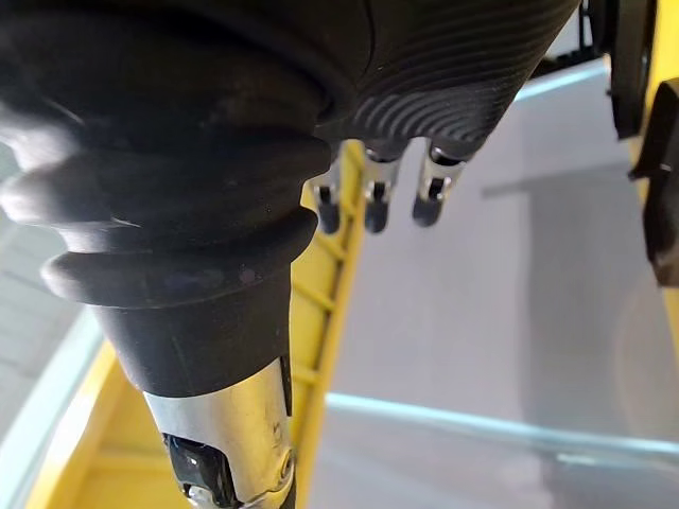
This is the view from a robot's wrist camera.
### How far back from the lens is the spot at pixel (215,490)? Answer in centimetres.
Roughly 10.8 cm.

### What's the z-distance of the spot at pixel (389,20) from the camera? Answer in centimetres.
6.9 cm or so.

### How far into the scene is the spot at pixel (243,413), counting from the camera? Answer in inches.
Roughly 3.9 in.

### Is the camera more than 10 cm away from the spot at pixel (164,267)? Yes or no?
No

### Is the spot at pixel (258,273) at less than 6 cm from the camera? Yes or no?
No

